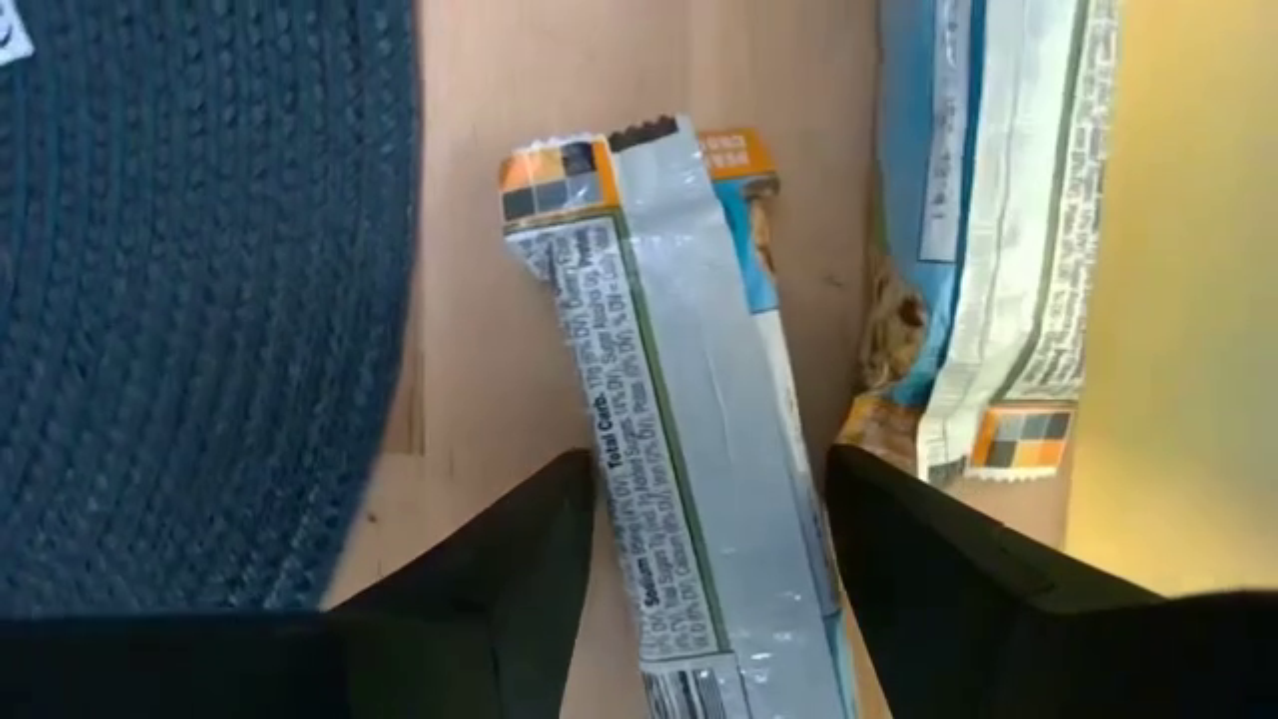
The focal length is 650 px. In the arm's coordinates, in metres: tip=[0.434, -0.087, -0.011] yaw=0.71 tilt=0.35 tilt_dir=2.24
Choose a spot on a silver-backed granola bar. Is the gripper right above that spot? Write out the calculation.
Silver-backed granola bar: at (679, 400)
Going straight down, the gripper lands at: (711, 469)
Error right in the picture ≈ -0.007 m
Error up in the picture ≈ 0.012 m
Picture right, in the arm's axes = (cos(yaw), sin(yaw)) = (cos(0.71), sin(0.71)) = (0.758, 0.652)
Picture up, in the arm's axes = (-sin(yaw), cos(yaw)) = (-0.652, 0.758)
Move = error right * picture right + error up * picture up = -0.007 * (0.758, 0.652) + 0.012 * (-0.652, 0.758) = (-0.013, 0.005) m
Target = tip + move = (0.434, -0.087) + (-0.013, 0.005) = (0.421, -0.082) m
Distance to move = sqrt((-0.013)^2 + 0.005^2) = 0.014 m
Lined up (within 0.02 m)? 0.014 < 0.02, so yes
